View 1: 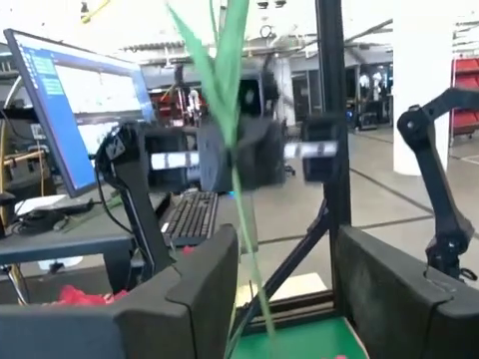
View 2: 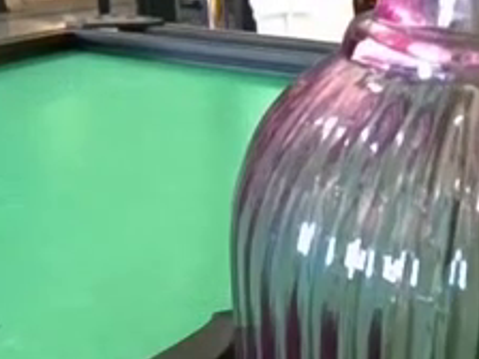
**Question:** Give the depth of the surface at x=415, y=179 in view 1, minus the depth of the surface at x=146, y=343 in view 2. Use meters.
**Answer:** 3.86 meters

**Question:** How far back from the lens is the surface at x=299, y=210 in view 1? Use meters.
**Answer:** ~3.67 meters

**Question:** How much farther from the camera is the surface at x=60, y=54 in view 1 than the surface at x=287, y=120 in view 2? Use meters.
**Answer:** 0.83 meters

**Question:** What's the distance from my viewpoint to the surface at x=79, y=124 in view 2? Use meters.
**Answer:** ~0.43 meters

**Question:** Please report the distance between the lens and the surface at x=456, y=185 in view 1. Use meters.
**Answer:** ~3.76 meters

